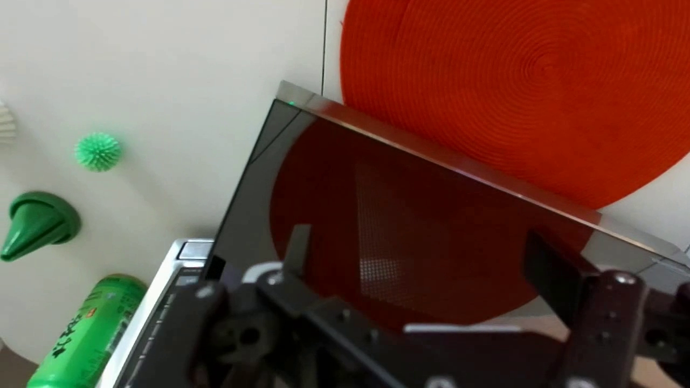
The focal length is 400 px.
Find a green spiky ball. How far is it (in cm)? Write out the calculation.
Position in the image: (98, 152)
Endpoints: (87, 168), (109, 134)
Size in the image = sqrt((109 - 87)^2 + (168 - 134)^2) = 40 px
True size ≈ 3.9 cm
Depth = focal length * true size / size in the image = 400 * 3.9 / 40 = 39.0 cm
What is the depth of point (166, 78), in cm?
36.6
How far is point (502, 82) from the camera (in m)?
0.360
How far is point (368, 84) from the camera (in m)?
0.363
